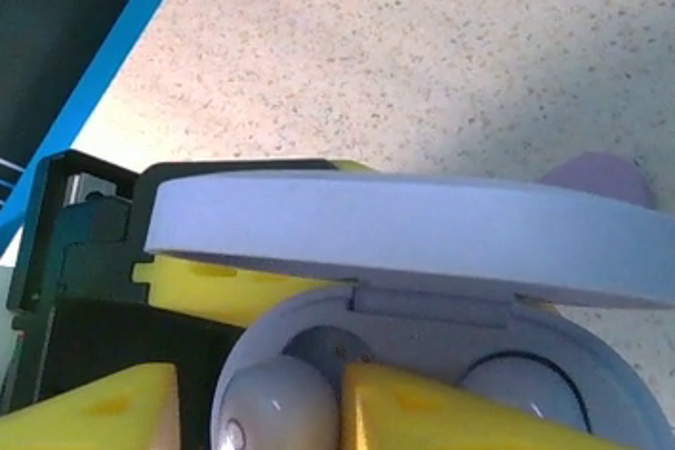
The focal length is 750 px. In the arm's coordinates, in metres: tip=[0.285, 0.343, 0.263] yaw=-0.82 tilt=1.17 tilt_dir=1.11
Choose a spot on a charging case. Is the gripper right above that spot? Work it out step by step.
Charging case: at (441, 269)
Spot straight below the gripper: (261, 403)
Gap right in the image ≈ 0.035 m
Gap up in the image ≈ 0.002 m
Image right, in the arm's axes = (cos(yaw), sin(yaw)) = (cos(-0.82), sin(-0.82)) = (0.682, -0.731)
Image up, in the arm's axes = (-sin(yaw), cos(yaw)) = (0.731, 0.682)
Move = gap right × image right + gap up × image up = 0.035 × (0.682, -0.731) + 0.002 × (0.731, 0.682) = (0.025, -0.024) m
New position = tip + move = (0.285, 0.343) + (0.025, -0.024) = (0.310, 0.319) m
Distance to move = √(0.025² + (-0.024)²) = 0.035 m
Lined up (within 0.02 m)? 0.035 ≥ 0.02, so no
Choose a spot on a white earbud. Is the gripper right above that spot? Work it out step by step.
White earbud: at (279, 422)
Spot straight below the gripper: (261, 403)
Gap right in the image ≈ 0.002 m
Gap up in the image ≈ -0.003 m
Image right, in the arm's axes = (cos(yaw), sin(yaw)) = (cos(-0.82), sin(-0.82)) = (0.682, -0.731)
Image up, in the arm's axes = (-sin(yaw), cos(yaw)) = (0.731, 0.682)
Move = gap right × image right + gap up × image up = 0.002 × (0.682, -0.731) + (-0.003) × (0.731, 0.682) = (-0.001, -0.004) m
New position = tip + move = (0.285, 0.343) + (-0.001, -0.004) = (0.284, 0.339) m
Distance to move = √((-0.001)² + (-0.004)²) = 0.004 m
Lined up (within 0.02 m)? 0.004 < 0.02, so yes
